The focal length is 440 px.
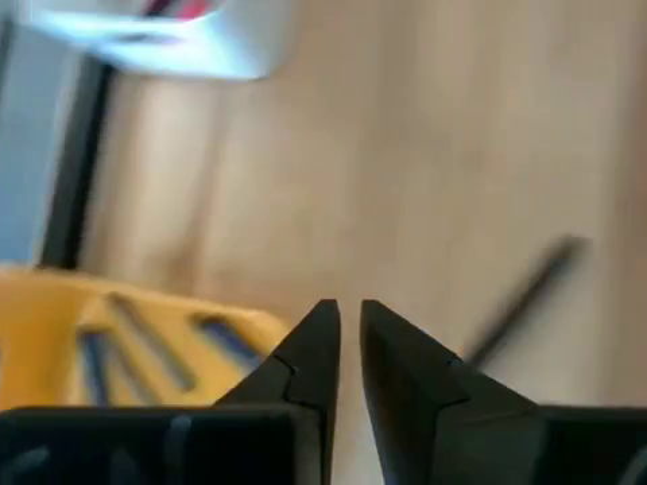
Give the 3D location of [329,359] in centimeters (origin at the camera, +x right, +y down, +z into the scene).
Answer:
(0.1, 1.9, 7.3)

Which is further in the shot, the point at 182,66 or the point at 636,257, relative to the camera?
the point at 182,66

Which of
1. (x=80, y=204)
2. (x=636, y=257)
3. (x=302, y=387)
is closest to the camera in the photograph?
(x=302, y=387)

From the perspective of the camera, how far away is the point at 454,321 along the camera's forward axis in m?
0.241

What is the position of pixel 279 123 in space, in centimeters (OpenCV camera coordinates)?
(-2.8, -7.6, 27.7)

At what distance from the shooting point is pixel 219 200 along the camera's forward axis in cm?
28.5

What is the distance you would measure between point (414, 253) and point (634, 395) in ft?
0.419

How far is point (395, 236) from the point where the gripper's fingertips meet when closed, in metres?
0.149

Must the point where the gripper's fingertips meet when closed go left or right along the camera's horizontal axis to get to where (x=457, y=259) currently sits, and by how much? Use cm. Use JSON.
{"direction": "right", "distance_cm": 6.6}

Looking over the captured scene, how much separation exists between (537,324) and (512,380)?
1.28 inches

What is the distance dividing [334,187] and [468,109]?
87 mm

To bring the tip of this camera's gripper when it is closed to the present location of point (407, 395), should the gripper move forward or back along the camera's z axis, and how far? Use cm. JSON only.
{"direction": "back", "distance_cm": 4.1}

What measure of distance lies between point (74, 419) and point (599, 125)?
0.265m

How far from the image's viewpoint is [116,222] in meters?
0.306

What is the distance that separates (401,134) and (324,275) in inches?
3.73

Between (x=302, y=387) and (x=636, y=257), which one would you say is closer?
(x=302, y=387)

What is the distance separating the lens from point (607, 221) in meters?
0.224

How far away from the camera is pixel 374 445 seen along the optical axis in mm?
248

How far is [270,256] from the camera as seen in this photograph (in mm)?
273

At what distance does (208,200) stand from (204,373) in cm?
11.3

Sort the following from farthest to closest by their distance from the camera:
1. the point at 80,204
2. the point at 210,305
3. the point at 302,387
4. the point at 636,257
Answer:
the point at 80,204, the point at 210,305, the point at 636,257, the point at 302,387

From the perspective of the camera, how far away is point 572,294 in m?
0.226

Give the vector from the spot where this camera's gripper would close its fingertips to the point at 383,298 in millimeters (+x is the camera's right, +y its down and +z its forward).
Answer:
(26, 12, 143)

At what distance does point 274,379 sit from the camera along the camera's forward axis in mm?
65

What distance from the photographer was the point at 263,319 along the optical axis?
265mm

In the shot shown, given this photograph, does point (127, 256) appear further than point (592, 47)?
Yes

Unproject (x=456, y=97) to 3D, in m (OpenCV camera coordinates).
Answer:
(0.075, -0.082, 0.249)
